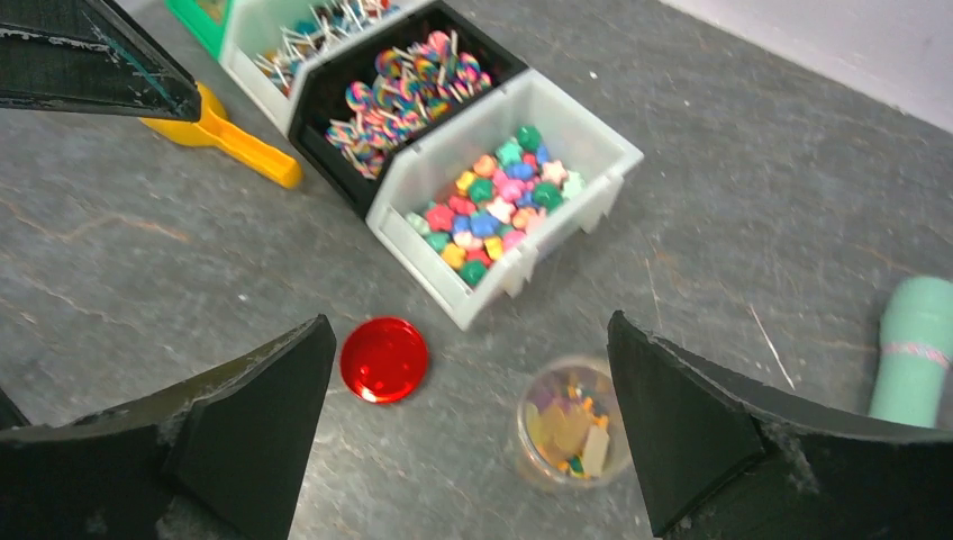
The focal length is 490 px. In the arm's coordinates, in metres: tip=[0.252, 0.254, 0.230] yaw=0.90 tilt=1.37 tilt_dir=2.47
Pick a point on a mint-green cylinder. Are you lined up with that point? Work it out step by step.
Mint-green cylinder: at (918, 314)
Where the gripper would land if lowered straight down: (470, 439)
Gap right in the image ≈ 0.322 m
Gap up in the image ≈ 0.078 m
Image right, in the arm's axes = (cos(yaw), sin(yaw)) = (cos(0.90), sin(0.90)) = (0.622, 0.783)
Image up, in the arm's axes = (-sin(yaw), cos(yaw)) = (-0.783, 0.622)
Move = gap right × image right + gap up × image up = 0.322 × (0.622, 0.783) + 0.078 × (-0.783, 0.622) = (0.139, 0.301) m
Target = tip + move = (0.252, 0.254) + (0.139, 0.301) = (0.391, 0.555) m
Distance to move = √(0.139² + 0.301²) = 0.332 m
Lined up (within 0.02 m)? 0.332 ≥ 0.02, so no
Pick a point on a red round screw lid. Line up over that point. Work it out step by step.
Red round screw lid: at (386, 348)
Where the gripper would land if lowered straight down: (470, 439)
Gap right in the image ≈ -0.064 m
Gap up in the image ≈ 0.065 m
Image right, in the arm's axes = (cos(yaw), sin(yaw)) = (cos(0.90), sin(0.90)) = (0.622, 0.783)
Image up, in the arm's axes = (-sin(yaw), cos(yaw)) = (-0.783, 0.622)
Move = gap right × image right + gap up × image up = -0.064 × (0.622, 0.783) + 0.065 × (-0.783, 0.622) = (-0.091, -0.010) m
Target = tip + move = (0.252, 0.254) + (-0.091, -0.010) = (0.161, 0.244) m
Distance to move = √((-0.091)² + (-0.010)²) = 0.092 m
Already lined up (within 0.02 m)? 0.092 ≥ 0.02, so no
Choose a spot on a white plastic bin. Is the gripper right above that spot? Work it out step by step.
White plastic bin: at (583, 143)
Where the gripper would land if lowered straight down: (470, 439)
Gap right in the image ≈ 0.091 m
Gap up in the image ≈ 0.218 m
Image right, in the arm's axes = (cos(yaw), sin(yaw)) = (cos(0.90), sin(0.90)) = (0.622, 0.783)
Image up, in the arm's axes = (-sin(yaw), cos(yaw)) = (-0.783, 0.622)
Move = gap right × image right + gap up × image up = 0.091 × (0.622, 0.783) + 0.218 × (-0.783, 0.622) = (-0.114, 0.207) m
Target = tip + move = (0.252, 0.254) + (-0.114, 0.207) = (0.138, 0.461) m
Distance to move = √((-0.114)² + 0.207²) = 0.236 m
Lined up (within 0.02 m)? 0.236 ≥ 0.02, so no
